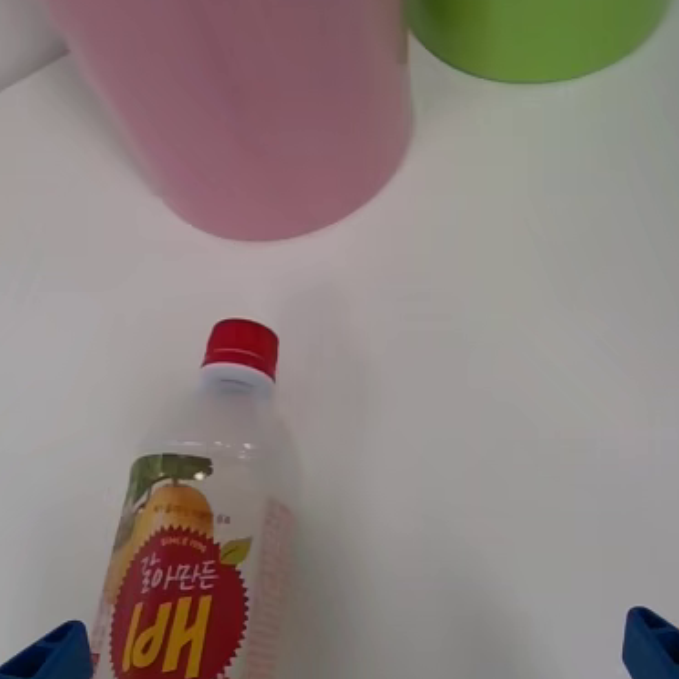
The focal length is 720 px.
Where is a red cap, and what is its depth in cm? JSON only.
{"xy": [229, 342], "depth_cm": 30.0}
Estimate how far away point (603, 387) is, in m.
0.31
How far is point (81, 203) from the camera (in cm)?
40.4
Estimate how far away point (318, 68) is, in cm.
28.8
